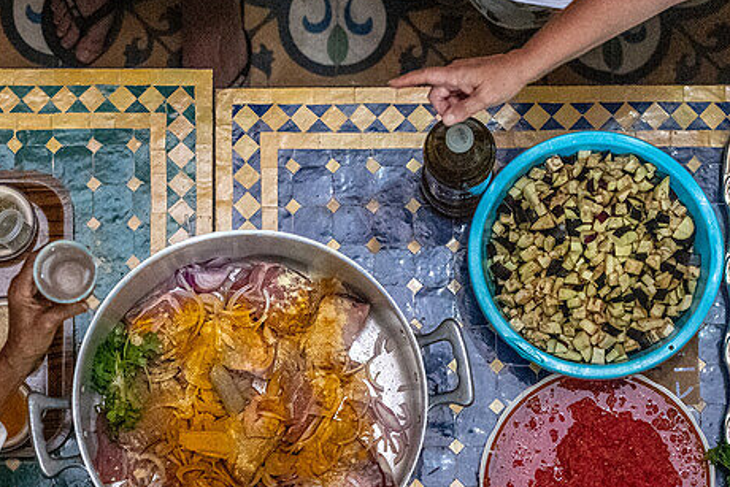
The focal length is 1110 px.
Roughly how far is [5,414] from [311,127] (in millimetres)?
956

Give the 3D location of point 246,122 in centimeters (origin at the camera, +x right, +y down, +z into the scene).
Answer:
(-28, -28, 258)

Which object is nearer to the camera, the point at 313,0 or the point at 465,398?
the point at 465,398

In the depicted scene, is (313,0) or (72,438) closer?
(72,438)

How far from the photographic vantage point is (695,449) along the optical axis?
2520mm

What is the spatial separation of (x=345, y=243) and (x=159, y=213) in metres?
0.44

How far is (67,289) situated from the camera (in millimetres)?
2162

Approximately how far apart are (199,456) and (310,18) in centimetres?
167

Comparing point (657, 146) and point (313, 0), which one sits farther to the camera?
point (313, 0)

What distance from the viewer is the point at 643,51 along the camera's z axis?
11.6ft

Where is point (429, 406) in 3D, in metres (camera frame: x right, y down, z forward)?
(0.14, 0.35, 2.42)

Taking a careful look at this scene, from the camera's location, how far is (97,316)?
2218mm

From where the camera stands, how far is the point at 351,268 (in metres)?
2.33

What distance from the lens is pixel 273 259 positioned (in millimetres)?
2420

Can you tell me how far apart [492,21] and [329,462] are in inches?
63.6

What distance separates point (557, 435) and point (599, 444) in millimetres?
87

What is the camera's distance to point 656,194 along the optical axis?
2.48 m

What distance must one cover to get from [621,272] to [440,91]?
55 cm

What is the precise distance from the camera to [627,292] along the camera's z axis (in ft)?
8.02

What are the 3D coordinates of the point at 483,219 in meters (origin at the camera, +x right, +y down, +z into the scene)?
(0.25, -0.05, 2.45)

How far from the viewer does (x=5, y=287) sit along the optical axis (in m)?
2.44
